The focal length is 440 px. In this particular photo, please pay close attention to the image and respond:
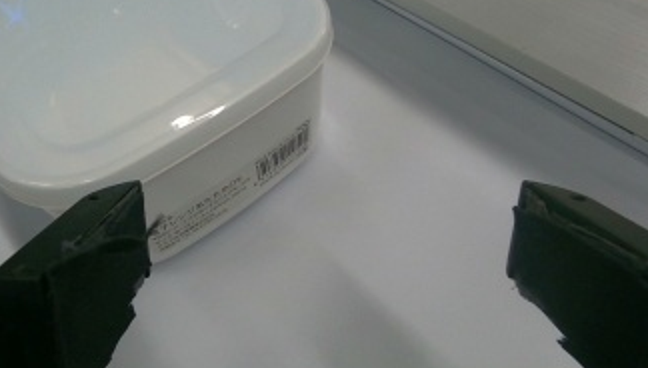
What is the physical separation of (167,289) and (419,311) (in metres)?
0.090

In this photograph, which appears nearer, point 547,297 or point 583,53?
point 547,297

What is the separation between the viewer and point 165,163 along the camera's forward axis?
0.380 ft

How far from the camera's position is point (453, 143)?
0.193 m

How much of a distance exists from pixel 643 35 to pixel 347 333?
0.629 ft

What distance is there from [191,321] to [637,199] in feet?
0.575

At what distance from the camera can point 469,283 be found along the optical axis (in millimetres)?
159

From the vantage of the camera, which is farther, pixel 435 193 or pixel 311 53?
pixel 435 193

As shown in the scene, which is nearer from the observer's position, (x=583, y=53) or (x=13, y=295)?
(x=13, y=295)

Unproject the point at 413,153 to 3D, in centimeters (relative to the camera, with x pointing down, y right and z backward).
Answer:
(-1.3, 3.8, -19.0)

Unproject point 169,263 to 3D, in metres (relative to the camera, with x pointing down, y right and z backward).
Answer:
(0.030, -0.059, -0.161)

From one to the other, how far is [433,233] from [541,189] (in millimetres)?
81

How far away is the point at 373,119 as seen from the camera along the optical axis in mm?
200

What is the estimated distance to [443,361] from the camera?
144mm

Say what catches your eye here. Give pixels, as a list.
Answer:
- container [129,67]

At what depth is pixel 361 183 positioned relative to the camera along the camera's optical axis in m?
0.181

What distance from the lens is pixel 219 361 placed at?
143 millimetres

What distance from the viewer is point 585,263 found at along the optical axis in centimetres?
7.8
